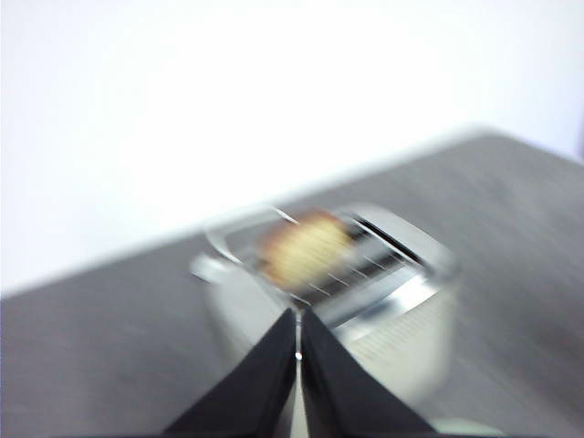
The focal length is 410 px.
Input: Work out how long the bread is.
[A] 18.9cm [B] 10.3cm [C] 34.4cm
Output: [B]
Input: 20cm wide hole, the bread pass or not
[A] No [B] Yes
Output: [B]
